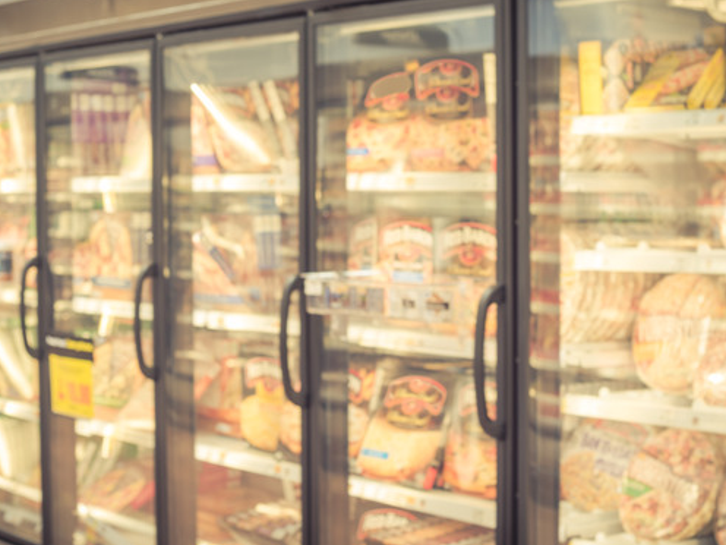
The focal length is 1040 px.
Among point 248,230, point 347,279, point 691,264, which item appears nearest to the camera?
point 691,264

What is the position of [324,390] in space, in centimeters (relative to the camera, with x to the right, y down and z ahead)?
(-11, 33, 286)

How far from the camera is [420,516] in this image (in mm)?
2901

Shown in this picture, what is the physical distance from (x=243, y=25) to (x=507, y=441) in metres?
1.40

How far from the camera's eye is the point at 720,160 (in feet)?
7.84

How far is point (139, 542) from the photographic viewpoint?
3548 millimetres

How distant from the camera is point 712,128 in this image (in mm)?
2216

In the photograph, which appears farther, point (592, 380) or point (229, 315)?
point (229, 315)

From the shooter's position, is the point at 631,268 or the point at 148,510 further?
the point at 148,510

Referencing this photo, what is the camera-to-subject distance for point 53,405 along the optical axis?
3.72m

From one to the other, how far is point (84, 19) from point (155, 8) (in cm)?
36

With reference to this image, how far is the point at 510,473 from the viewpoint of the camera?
246 cm

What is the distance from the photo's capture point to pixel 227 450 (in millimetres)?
3196

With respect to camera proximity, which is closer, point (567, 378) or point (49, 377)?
point (567, 378)

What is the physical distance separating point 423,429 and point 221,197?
1.10 metres

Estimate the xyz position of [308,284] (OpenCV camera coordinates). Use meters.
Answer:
(-0.15, 0.03, 2.80)

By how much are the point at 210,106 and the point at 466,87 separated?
94 cm

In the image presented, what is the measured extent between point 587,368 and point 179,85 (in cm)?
160

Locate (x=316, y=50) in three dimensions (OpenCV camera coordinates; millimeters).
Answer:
(-124, -596, 2796)

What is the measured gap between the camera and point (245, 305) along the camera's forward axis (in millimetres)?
3227

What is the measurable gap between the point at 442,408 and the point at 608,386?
1.57ft

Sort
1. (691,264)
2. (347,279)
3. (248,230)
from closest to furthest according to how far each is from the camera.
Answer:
1. (691,264)
2. (347,279)
3. (248,230)

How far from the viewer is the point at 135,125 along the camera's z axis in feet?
11.6
